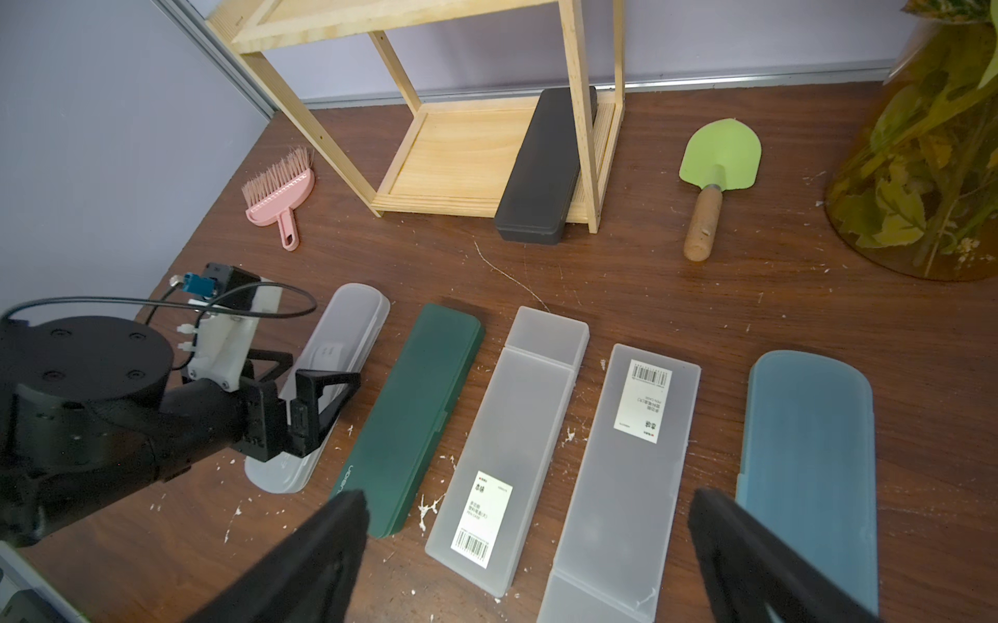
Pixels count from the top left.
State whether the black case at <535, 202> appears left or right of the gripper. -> right
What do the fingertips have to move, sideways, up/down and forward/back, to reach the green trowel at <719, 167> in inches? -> 8.4 inches to the right, then 2.0 inches up, then 13.3 inches forward
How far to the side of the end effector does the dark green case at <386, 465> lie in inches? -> 4.7 inches to the left
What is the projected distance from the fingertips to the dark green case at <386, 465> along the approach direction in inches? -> 6.5 inches
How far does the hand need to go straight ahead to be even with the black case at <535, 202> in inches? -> 12.6 inches
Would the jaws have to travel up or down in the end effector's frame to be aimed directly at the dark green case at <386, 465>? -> down
